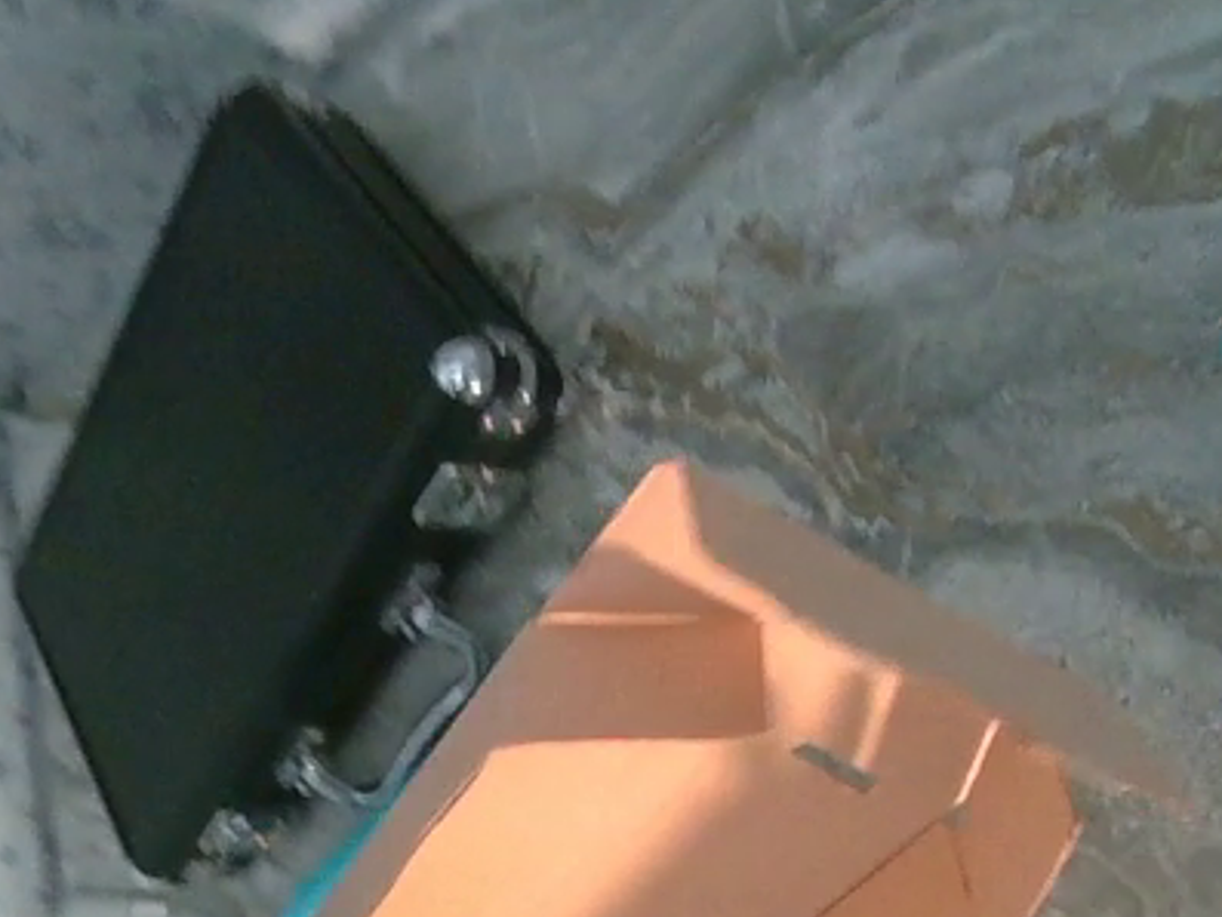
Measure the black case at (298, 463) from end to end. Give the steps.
Actual size ≈ 30.7 cm
Endpoints: (129, 855), (415, 194)
Size in pixels = √((415 − 129)² + (855 − 194)²) = 720 px
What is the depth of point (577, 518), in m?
0.440
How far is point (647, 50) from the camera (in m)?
0.417
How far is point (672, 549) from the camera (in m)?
0.211
